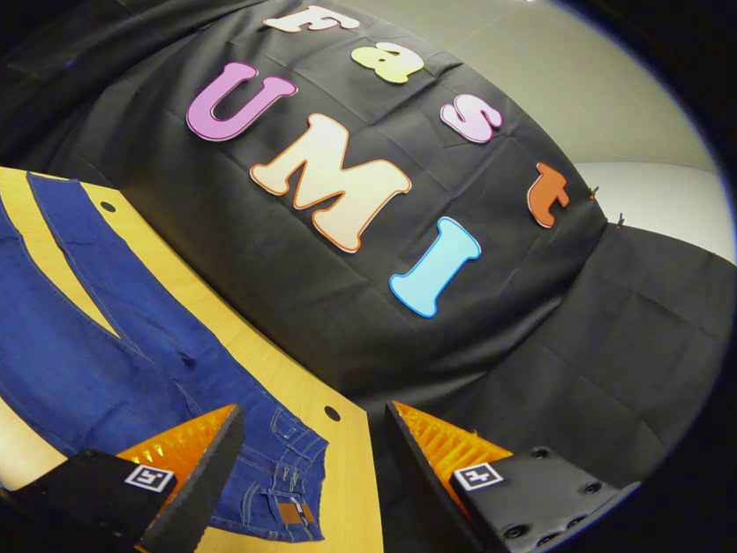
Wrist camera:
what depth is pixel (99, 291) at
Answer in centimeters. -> around 30.6 centimeters
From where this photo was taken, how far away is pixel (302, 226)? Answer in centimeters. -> around 71.9 centimeters
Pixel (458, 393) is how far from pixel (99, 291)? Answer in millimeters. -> around 1018 millimeters
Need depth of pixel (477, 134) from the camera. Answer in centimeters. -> around 79.0 centimeters
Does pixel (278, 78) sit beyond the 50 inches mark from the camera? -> no
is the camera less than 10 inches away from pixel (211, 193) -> no
